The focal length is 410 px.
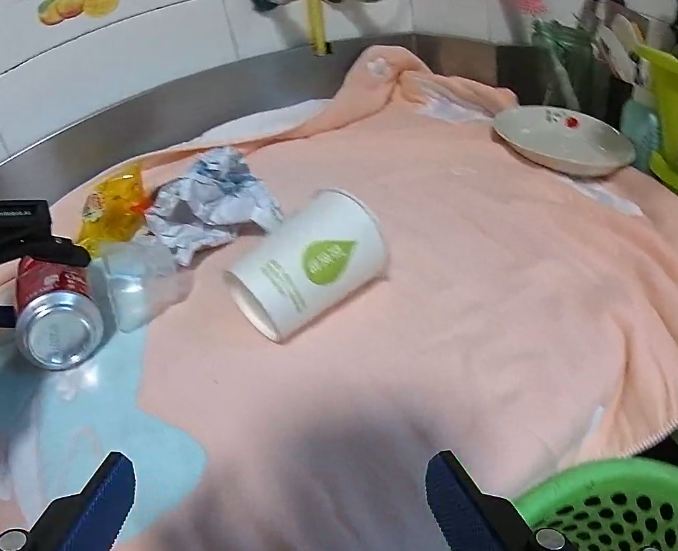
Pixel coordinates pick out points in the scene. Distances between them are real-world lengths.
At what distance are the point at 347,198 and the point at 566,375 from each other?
0.17 metres

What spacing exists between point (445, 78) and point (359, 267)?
455 millimetres

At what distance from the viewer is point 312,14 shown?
0.52 metres

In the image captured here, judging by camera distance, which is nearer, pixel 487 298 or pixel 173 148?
pixel 487 298

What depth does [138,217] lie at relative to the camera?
382mm

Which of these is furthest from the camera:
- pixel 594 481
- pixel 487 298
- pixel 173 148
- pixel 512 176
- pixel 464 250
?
pixel 173 148

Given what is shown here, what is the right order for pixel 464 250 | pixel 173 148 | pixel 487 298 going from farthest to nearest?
pixel 173 148 → pixel 464 250 → pixel 487 298

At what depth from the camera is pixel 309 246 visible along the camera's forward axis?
22.8 centimetres

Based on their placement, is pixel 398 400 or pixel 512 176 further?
pixel 512 176

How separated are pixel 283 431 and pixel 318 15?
22.16 inches

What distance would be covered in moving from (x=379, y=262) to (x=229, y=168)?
149 millimetres

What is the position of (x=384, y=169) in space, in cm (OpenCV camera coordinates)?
(4.9, -11.1, 42.2)

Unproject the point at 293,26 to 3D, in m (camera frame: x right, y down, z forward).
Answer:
(-0.050, -0.366, 0.523)

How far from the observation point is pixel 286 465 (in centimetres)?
18.4

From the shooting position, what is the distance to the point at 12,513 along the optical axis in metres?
0.16

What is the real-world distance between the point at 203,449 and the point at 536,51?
0.65m

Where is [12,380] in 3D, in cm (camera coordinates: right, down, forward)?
(-25.1, 7.2, 23.9)

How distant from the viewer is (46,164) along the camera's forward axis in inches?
15.71

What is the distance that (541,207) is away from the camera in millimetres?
345

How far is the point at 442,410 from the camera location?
20.1cm

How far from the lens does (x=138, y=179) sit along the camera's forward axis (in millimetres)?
390

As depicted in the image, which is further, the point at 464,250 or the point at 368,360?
the point at 464,250

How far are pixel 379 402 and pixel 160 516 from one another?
12.7 cm
